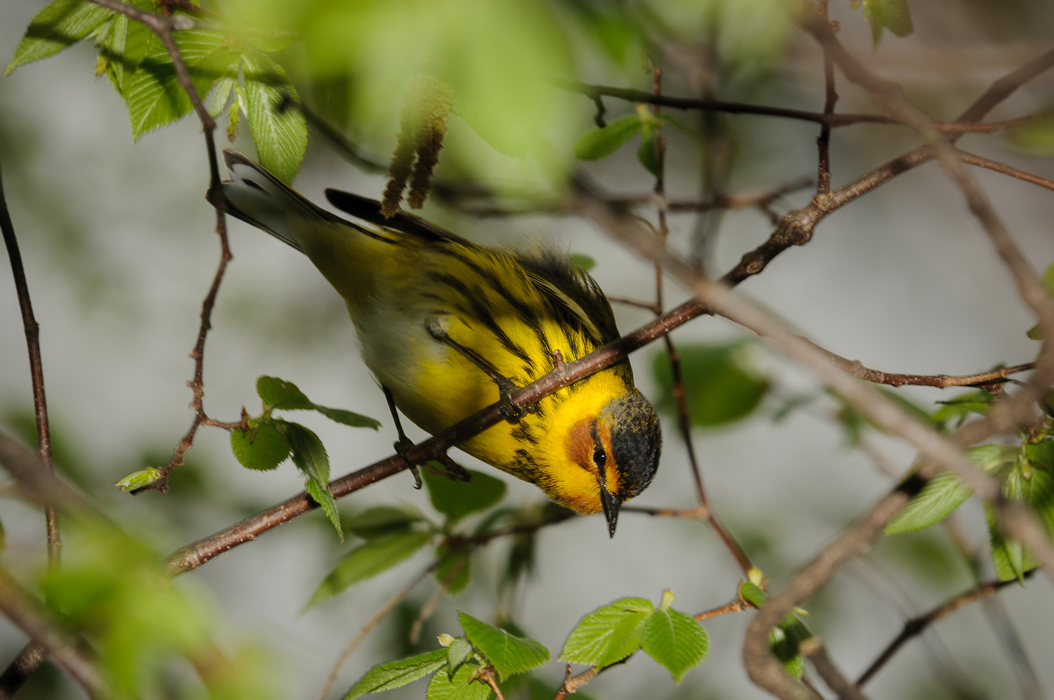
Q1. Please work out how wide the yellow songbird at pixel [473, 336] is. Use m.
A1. approximately 0.046m

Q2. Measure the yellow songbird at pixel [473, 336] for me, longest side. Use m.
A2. approximately 0.118m

